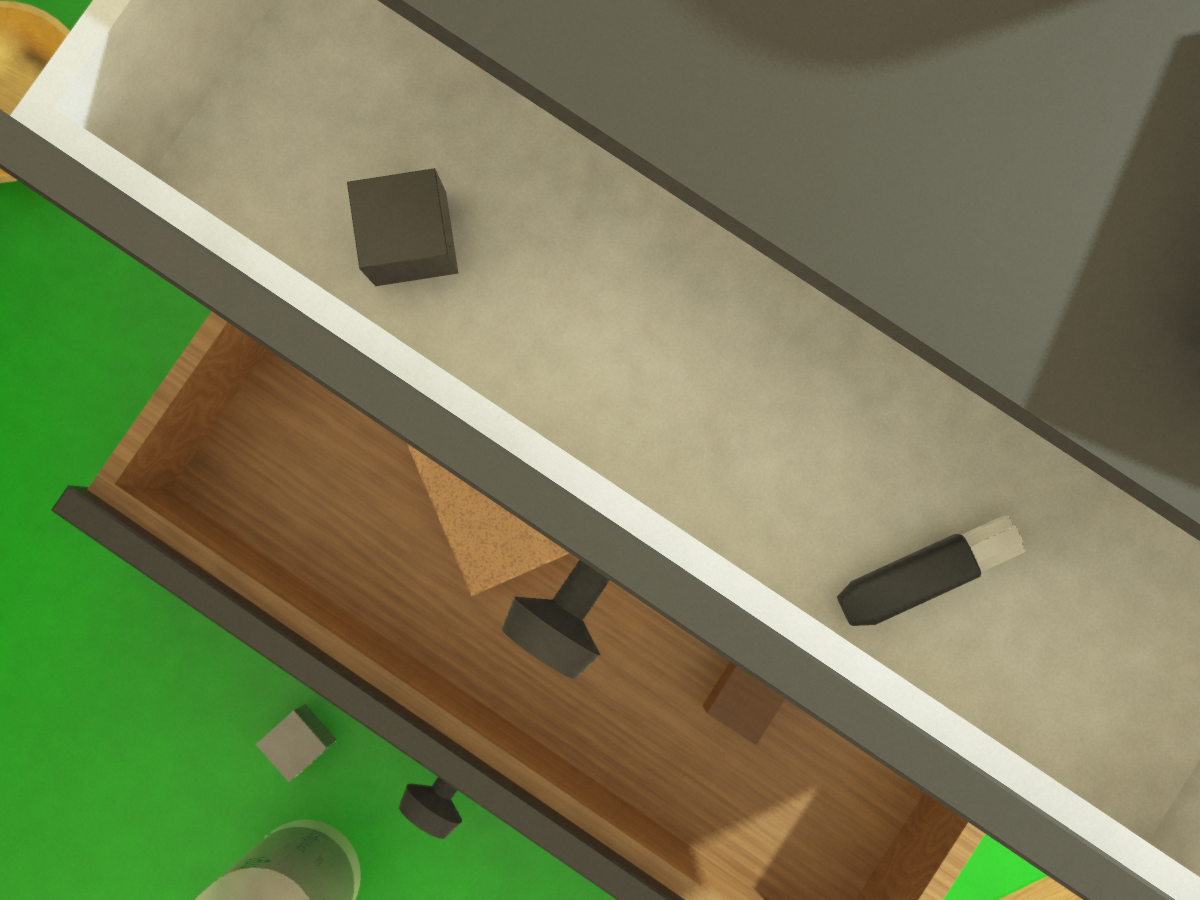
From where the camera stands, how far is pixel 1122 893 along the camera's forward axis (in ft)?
0.96

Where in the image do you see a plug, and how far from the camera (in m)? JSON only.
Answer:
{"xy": [929, 572], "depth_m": 0.365}

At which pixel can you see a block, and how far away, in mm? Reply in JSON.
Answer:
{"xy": [296, 742], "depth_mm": 562}

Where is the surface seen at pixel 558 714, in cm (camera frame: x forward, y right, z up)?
(56.9, -1.9, -12.0)

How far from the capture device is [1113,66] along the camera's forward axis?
290mm

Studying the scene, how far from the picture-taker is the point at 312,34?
15.33 inches

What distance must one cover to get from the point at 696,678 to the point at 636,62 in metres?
0.34

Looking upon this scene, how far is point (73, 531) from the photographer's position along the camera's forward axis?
23.29 inches

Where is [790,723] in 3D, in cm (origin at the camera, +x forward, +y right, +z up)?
(56.8, 8.6, -12.4)

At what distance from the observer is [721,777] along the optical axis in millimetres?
567

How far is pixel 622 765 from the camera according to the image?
0.57 meters

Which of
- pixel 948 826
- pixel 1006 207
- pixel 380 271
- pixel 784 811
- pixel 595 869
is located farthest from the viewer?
pixel 784 811

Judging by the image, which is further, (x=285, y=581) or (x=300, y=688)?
(x=300, y=688)

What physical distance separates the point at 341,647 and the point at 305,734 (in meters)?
0.08

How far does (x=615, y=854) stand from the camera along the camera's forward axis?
0.50 metres

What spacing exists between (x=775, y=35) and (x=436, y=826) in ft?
1.16

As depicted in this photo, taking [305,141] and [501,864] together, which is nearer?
[305,141]

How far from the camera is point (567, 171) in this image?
0.39 meters

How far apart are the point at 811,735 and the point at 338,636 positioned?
8.54 inches
